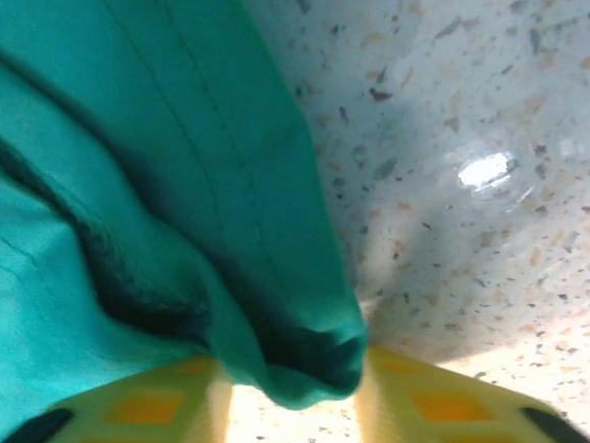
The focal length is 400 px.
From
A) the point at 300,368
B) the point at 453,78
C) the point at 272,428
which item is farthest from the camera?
the point at 272,428

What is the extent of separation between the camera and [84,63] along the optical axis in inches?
2.39

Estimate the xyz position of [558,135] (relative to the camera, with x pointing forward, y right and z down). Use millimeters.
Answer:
(65, 42, -14)

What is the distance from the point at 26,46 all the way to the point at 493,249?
0.086 metres

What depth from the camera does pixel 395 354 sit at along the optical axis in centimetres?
8.4

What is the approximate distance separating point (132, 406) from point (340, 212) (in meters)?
0.049

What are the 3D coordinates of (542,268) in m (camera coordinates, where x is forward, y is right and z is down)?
(0.078, 0.048, 0.009)

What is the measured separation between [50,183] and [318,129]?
0.047 m

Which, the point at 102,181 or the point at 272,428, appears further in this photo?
the point at 272,428

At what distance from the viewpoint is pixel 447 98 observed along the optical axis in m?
0.062

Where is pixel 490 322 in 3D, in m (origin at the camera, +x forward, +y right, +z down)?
(0.086, 0.042, 0.022)

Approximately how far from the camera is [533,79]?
0.199ft

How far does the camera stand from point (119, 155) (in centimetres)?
6.7

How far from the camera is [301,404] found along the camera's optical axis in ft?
0.281

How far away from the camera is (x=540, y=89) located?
61mm

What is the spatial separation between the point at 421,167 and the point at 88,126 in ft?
0.184

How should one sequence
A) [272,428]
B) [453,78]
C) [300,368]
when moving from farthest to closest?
[272,428], [300,368], [453,78]

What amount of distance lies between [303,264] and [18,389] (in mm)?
84

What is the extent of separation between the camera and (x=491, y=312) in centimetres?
8.5

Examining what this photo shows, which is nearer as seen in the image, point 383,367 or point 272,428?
point 383,367

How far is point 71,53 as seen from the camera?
6.0 centimetres
